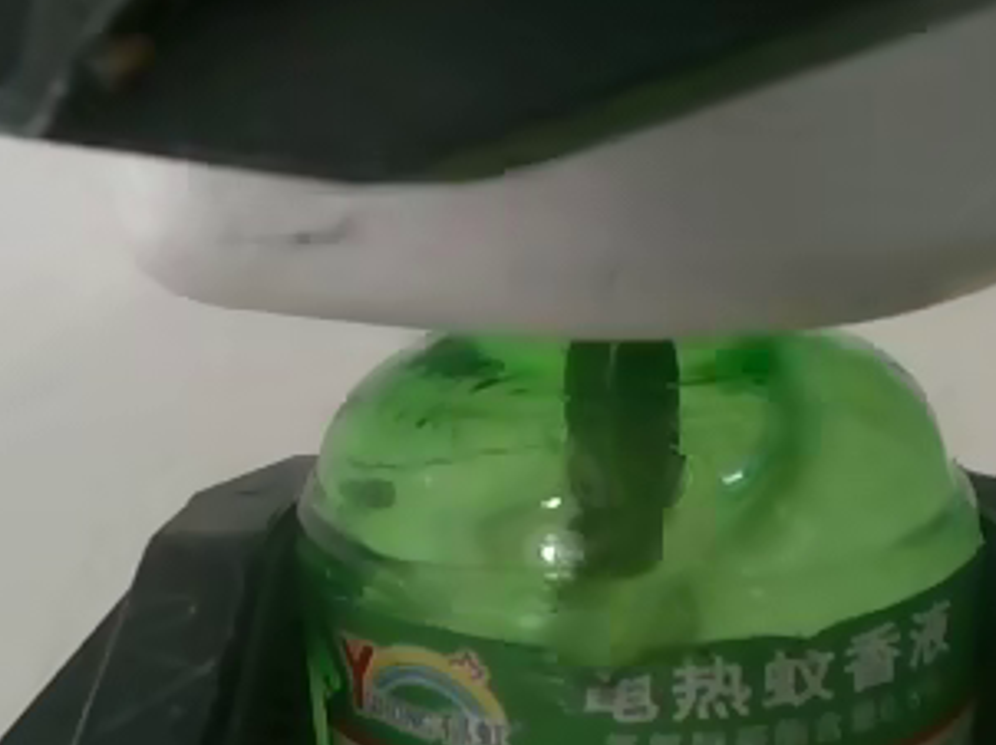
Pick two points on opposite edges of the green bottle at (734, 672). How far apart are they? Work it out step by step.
Real size ≈ 3.8 cm
Edges: (313, 676), (972, 670)
Size in the image = √((972 − 313)² + (676 − 670)²) = 659 px
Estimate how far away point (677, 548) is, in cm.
6.8
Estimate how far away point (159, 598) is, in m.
0.07
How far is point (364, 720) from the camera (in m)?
0.07
